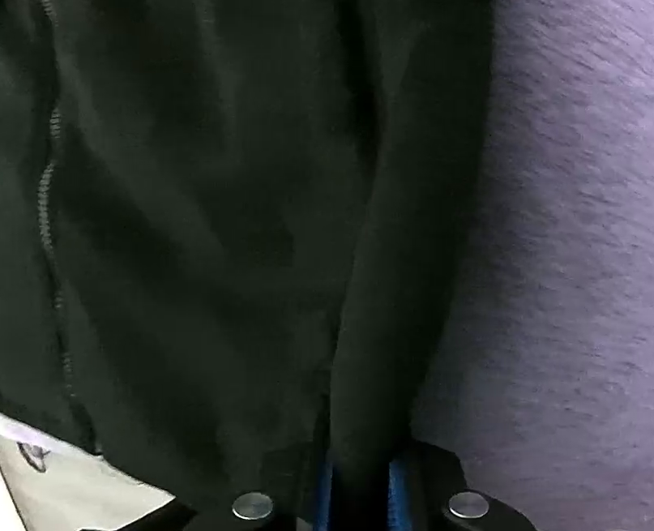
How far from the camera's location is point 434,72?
0.301 feet

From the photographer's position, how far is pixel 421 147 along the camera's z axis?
0.296ft

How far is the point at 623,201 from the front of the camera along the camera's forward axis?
9.0 centimetres

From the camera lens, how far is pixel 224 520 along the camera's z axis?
0.239ft

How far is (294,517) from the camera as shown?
0.075 metres
